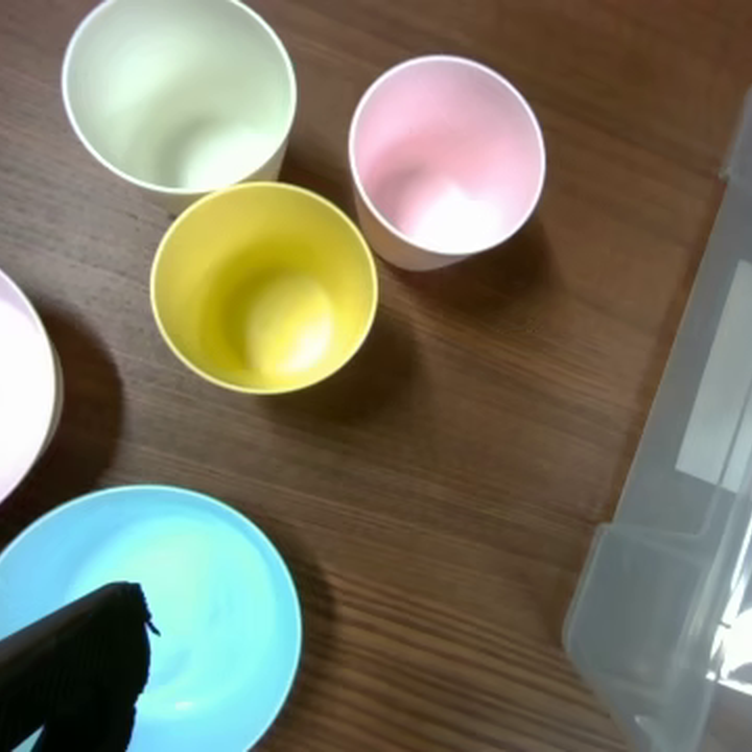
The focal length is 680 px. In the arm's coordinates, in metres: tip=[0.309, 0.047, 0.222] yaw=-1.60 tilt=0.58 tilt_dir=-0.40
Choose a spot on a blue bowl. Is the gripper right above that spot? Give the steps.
Blue bowl: pixel (157, 535)
Going straight down, the gripper lands at: (362, 488)
Error right in the picture ≈ -0.089 m
Error up in the picture ≈ -0.021 m
Picture right, in the arm's axes = (cos(yaw), sin(yaw)) = (cos(-1.60), sin(-1.60)) = (-0.029, -1.000)
Picture up, in the arm's axes = (-sin(yaw), cos(yaw)) = (1.000, -0.029)
Move = error right · picture right + error up · picture up = -0.089 · (-0.029, -1.000) + (-0.021) · (1.000, -0.029) = (-0.018, 0.090) m
Goal = tip + move = (0.309, 0.047) + (-0.018, 0.090) = (0.291, 0.137) m
Length of the move = √((-0.018)² + 0.090²) = 0.092 m
Lined up (within 0.02 m)? 0.092 ≥ 0.02, so no
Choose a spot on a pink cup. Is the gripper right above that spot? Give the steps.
Pink cup: pixel (445, 132)
Going straight down, the gripper lands at: (362, 488)
Error right in the picture ≈ 0.032 m
Error up in the picture ≈ 0.162 m
Picture right, in the arm's axes = (cos(yaw), sin(yaw)) = (cos(-1.60), sin(-1.60)) = (-0.029, -1.000)
Picture up, in the arm's axes = (-sin(yaw), cos(yaw)) = (1.000, -0.029)
Move = error right · picture right + error up · picture up = 0.032 · (-0.029, -1.000) + 0.162 · (1.000, -0.029) = (0.161, -0.037) m
Goal = tip + move = (0.309, 0.047) + (0.161, -0.037) = (0.470, 0.010) m
Length of the move = √(0.161² + (-0.037)²) = 0.165 m
Lined up (within 0.02 m)? 0.165 ≥ 0.02, so no
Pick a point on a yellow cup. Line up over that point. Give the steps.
Yellow cup: pixel (264, 280)
Going straight down, the gripper lands at: (362, 488)
Error right in the picture ≈ -0.048 m
Error up in the picture ≈ 0.096 m
Picture right, in the arm's axes = (cos(yaw), sin(yaw)) = (cos(-1.60), sin(-1.60)) = (-0.029, -1.000)
Picture up, in the arm's axes = (-sin(yaw), cos(yaw)) = (1.000, -0.029)
Move = error right · picture right + error up · picture up = -0.048 · (-0.029, -1.000) + 0.096 · (1.000, -0.029) = (0.097, 0.045) m
Goal = tip + move = (0.309, 0.047) + (0.097, 0.045) = (0.406, 0.092) m
Length of the move = √(0.097² + 0.045²) = 0.107 m
Lined up to begin with (within 0.02 m)? 0.107 ≥ 0.02, so no
